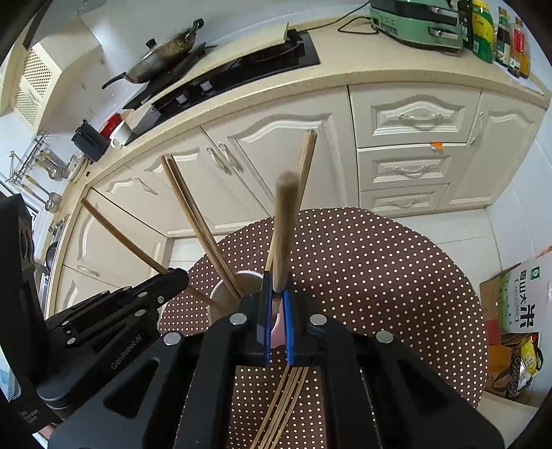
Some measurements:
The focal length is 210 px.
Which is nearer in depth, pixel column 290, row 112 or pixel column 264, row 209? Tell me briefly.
pixel column 290, row 112
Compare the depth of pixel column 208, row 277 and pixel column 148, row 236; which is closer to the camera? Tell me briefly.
Going with pixel column 208, row 277.
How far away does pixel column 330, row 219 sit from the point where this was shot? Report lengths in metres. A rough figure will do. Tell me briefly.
Approximately 0.32 meters.
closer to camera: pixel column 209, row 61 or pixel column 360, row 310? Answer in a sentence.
Pixel column 360, row 310 is closest.
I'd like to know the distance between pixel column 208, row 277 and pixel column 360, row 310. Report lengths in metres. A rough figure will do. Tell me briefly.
Estimated: 0.25 meters.
